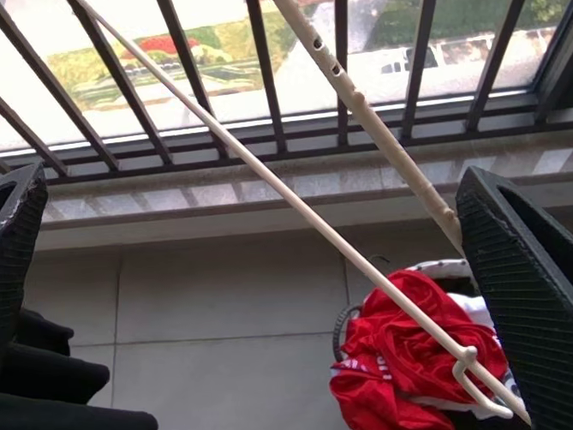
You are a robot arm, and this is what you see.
**What's the camera's distance to the surface at 545,80?**
roughly 115.4 cm

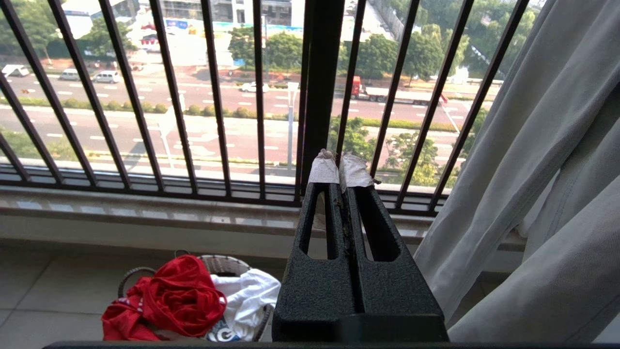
**What's the camera's distance to the garment at 167,298?**
roughly 83.5 cm

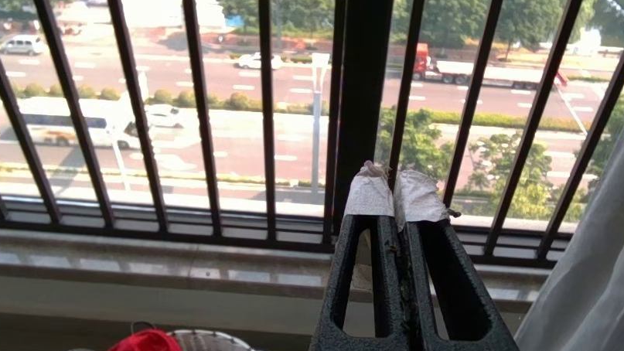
**What's the camera's distance to the surface at 546,103?**
roughly 92.0 cm

